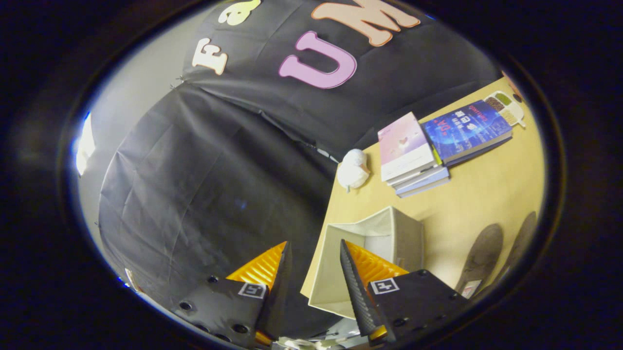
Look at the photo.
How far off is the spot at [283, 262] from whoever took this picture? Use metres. I'd estimate 0.100 m.
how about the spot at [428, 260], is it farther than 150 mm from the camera yes
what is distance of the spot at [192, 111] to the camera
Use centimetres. About 63.6 cm from the camera.
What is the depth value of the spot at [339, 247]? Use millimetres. Around 365 mm.
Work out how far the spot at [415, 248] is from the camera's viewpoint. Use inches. Looks like 9.7 in.
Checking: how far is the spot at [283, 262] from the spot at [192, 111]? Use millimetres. 1036 mm
